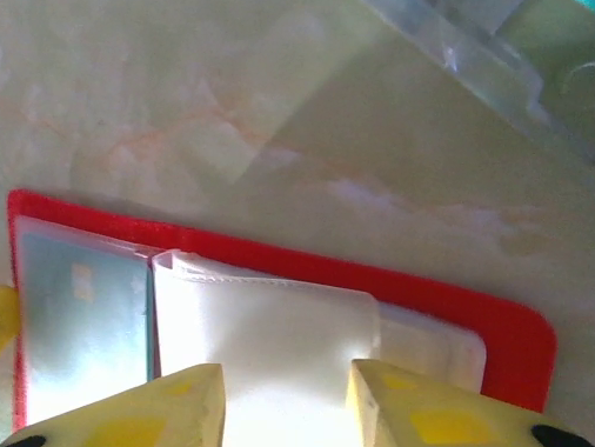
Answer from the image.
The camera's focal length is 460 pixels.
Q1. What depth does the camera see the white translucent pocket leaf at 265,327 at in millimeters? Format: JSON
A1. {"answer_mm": 105}

